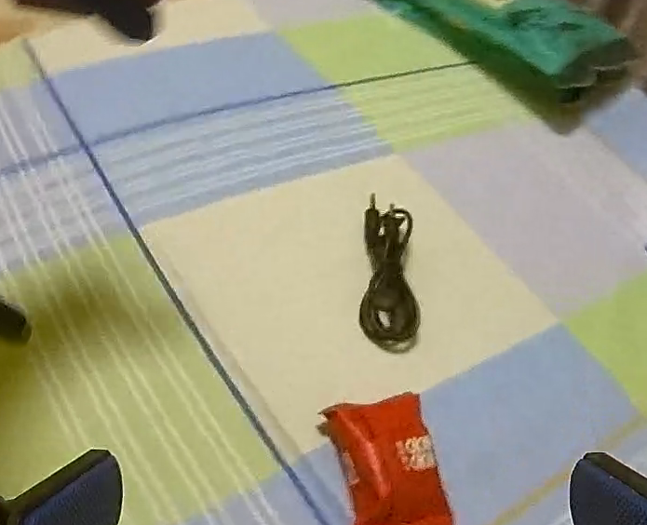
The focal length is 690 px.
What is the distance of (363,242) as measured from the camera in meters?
0.360

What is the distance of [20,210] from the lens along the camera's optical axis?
328 mm

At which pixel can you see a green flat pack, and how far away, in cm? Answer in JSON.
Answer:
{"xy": [488, 16], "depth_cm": 49.1}

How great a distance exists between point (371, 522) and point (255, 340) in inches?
3.87

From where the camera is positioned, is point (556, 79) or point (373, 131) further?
point (556, 79)

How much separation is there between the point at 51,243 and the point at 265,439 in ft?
0.464

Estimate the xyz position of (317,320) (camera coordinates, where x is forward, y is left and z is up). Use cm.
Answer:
(32.1, 0.3, -2.7)

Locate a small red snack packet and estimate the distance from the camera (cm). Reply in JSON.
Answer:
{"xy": [390, 481], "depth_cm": 25.4}

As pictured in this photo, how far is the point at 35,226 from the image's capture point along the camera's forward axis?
32.4 cm

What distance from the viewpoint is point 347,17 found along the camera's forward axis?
514mm

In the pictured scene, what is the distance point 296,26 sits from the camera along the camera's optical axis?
19.29 inches

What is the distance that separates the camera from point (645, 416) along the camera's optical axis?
0.319m

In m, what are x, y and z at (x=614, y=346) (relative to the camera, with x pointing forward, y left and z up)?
(0.347, -0.155, -0.044)

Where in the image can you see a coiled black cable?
[387, 281]

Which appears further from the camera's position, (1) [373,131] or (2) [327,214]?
(1) [373,131]

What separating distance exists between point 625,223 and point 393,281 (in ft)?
0.603

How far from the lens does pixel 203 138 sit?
1.280ft

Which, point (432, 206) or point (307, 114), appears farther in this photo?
point (307, 114)

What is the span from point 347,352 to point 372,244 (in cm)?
6.6

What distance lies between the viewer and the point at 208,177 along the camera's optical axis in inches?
14.56
